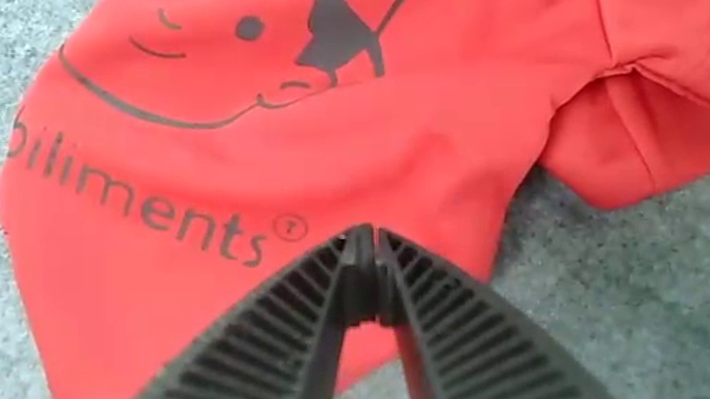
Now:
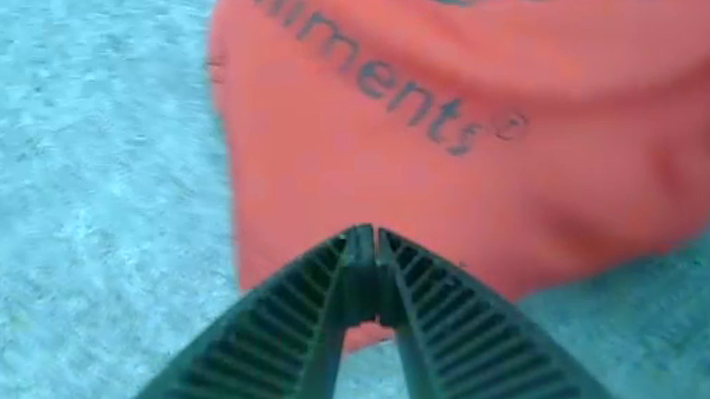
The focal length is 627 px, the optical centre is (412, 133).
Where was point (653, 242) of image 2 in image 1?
hidden
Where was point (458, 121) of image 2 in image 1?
[244, 235]
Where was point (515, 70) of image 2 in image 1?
[278, 176]
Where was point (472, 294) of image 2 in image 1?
on the gripper
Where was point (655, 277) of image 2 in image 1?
hidden
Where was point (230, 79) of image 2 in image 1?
[17, 247]
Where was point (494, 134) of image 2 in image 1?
[279, 238]
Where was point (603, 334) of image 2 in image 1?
out of view
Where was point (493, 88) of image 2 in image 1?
[263, 197]
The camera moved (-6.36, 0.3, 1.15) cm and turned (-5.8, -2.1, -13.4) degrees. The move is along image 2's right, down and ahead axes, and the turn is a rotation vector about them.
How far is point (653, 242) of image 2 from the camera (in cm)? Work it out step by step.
Match in image 1: hidden, so can't triangulate
Depth ≈ 18.2 cm
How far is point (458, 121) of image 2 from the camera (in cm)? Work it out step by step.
Match in image 1: (244, 235)
Lens distortion: small
Without the rotation = (244, 235) rotated by (5.8, 2.1, 13.4) degrees = (258, 132)
Disparity in x = 258 − 458 = -200 px
Pixels from centre = 258 − 412 = -154 px
Depth = (focal length × move right − pixels from centre × move ahead) ÷ disparity = (627 × (-6.36) − (-154) × 1.15) ÷ (-200) = (-3987.72 − (-177.1)) ÷ (-200) = -3810.62 ÷ (-200) = 19.1 cm
